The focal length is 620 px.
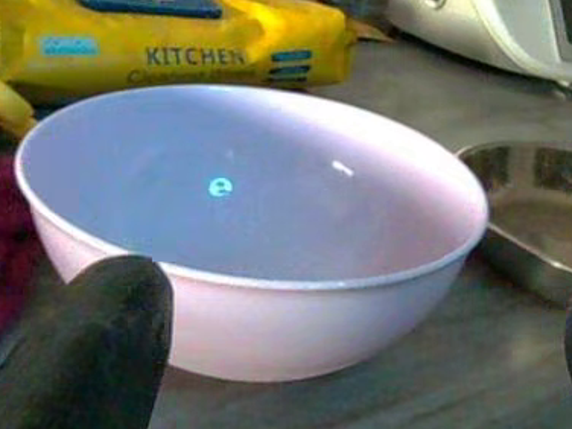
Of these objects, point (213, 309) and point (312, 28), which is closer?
point (213, 309)

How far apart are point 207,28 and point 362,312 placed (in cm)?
28.1

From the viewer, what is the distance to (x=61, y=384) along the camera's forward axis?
65 millimetres

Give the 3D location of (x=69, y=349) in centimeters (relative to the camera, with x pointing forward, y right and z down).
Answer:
(7.0, -2.4, 1.5)

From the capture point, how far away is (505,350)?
0.223 metres

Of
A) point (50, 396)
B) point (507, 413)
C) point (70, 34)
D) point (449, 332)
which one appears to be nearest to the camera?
point (50, 396)

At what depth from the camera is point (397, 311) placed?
15.5cm

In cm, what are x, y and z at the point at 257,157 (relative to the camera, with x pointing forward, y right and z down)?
(26.1, -1.1, -2.3)

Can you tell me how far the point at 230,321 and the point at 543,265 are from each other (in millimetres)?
146

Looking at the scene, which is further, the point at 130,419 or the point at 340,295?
the point at 340,295

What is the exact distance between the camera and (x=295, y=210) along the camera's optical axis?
0.255m

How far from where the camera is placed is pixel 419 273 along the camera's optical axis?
0.481 ft

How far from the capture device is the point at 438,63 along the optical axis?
23.67 inches

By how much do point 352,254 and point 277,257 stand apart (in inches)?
1.14

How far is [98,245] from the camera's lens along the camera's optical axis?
148 mm

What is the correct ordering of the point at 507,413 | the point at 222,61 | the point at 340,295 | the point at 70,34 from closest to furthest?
1. the point at 340,295
2. the point at 507,413
3. the point at 70,34
4. the point at 222,61

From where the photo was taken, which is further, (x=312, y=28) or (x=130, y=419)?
(x=312, y=28)

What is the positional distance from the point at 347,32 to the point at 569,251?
0.742 feet

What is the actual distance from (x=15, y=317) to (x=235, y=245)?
0.081 meters

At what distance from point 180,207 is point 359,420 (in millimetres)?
108

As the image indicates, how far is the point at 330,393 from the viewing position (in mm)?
194

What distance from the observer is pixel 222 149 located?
258mm

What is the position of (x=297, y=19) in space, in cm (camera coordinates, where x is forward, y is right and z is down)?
(41.5, 0.8, -12.8)
